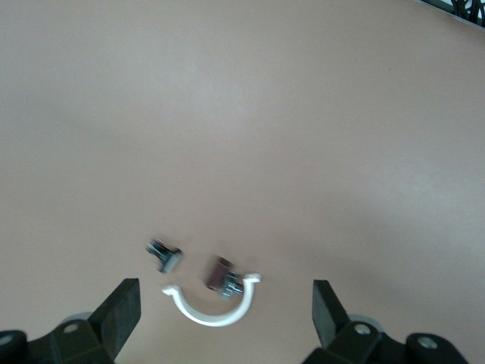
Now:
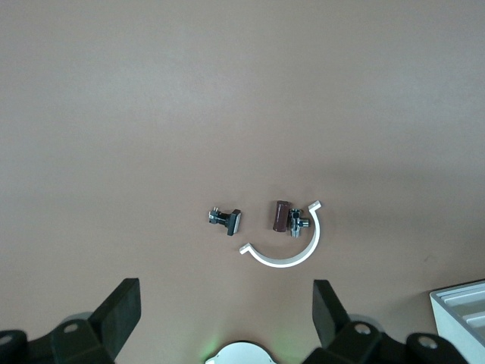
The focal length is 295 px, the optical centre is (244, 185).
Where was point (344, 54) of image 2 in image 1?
[336, 148]
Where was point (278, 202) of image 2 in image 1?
[219, 259]
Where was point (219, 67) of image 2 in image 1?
[215, 109]
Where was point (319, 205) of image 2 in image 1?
[257, 279]
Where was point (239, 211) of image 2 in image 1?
[180, 252]
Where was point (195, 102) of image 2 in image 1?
[179, 132]
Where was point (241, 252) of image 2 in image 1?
[165, 291]
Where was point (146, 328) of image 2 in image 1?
[45, 325]
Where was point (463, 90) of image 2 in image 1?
[433, 228]
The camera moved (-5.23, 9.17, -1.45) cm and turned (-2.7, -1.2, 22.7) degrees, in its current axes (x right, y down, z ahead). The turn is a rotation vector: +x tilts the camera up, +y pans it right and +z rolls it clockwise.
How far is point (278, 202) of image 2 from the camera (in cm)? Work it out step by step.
Same point in image 1: (219, 259)
Lens distortion: small
With the camera's turn undone = (219, 259) rotated by (2.7, 1.2, -22.7) degrees = (253, 247)
Shift in y = 247 - 202 = 45 px
Pixels from centre = 247 - 185 = 62 px
Depth = (focal length * move down - pixels from centre * move ahead) / shift = (295 * 9.17 - 62 * (-1.45)) / 45 = (2705.15 - (-89.9)) / 45 = 2795.05 / 45 = 62.1 cm
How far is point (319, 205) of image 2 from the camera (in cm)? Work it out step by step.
Same point in image 1: (257, 279)
Lens distortion: small
With the camera's turn undone = (257, 279) rotated by (2.7, 1.2, -22.7) degrees = (295, 251)
Shift in y = 251 - 205 = 46 px
Pixels from centre = 251 - 185 = 66 px
Depth = (focal length * move down - pixels from centre * move ahead) / shift = (295 * 9.17 - 66 * (-1.45)) / 46 = (2705.15 - (-95.7)) / 46 = 2800.85 / 46 = 60.9 cm
